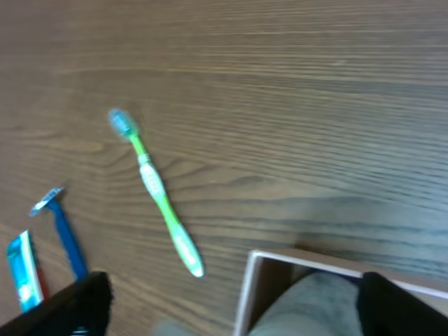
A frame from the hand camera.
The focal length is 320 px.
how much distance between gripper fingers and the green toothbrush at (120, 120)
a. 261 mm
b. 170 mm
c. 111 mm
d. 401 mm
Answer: a
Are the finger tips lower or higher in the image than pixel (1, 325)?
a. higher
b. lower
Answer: a
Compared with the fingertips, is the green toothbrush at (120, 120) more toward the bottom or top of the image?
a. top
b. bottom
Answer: a
